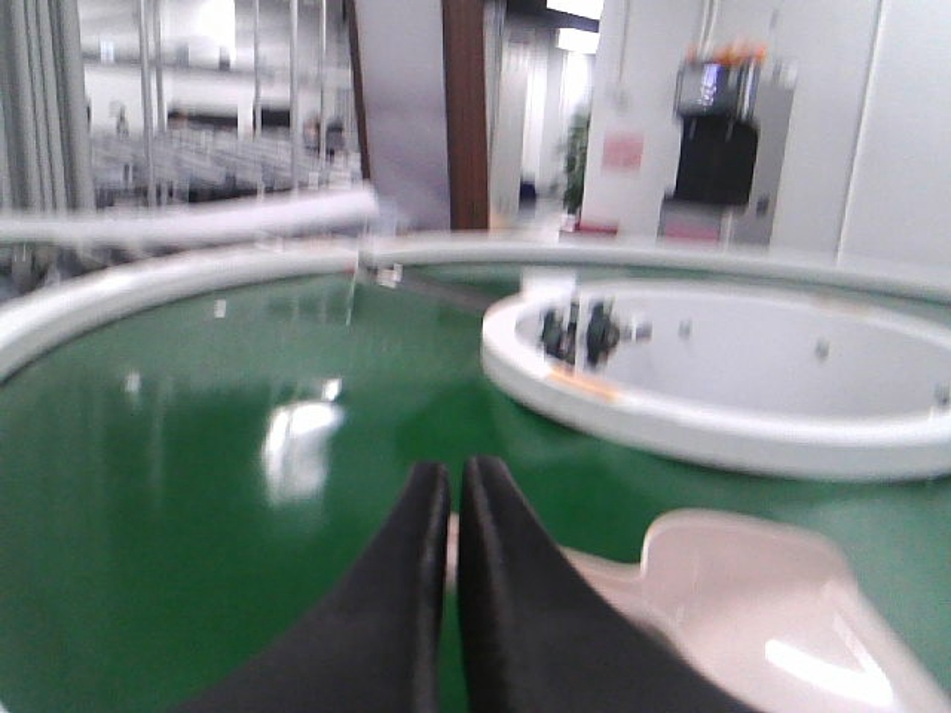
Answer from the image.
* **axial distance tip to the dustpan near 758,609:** 23.5cm
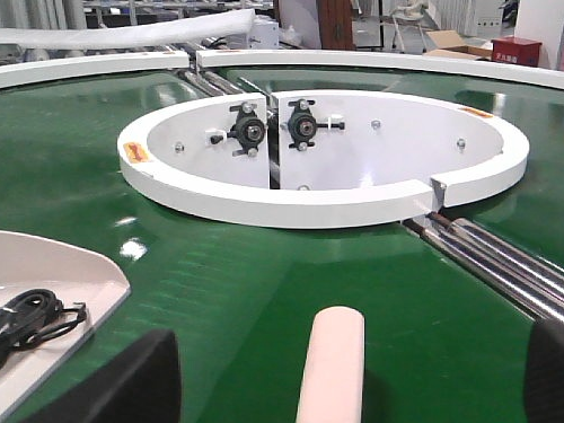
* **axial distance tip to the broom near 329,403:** 16.6cm
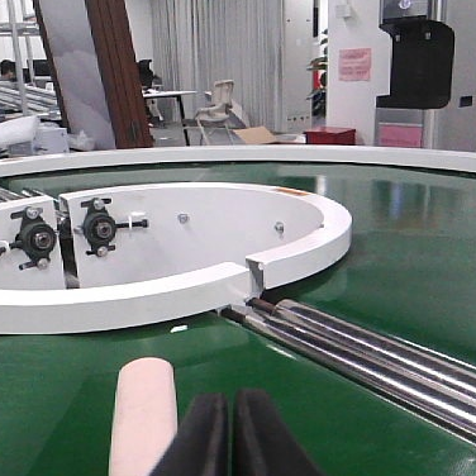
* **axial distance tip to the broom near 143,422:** 20.7cm
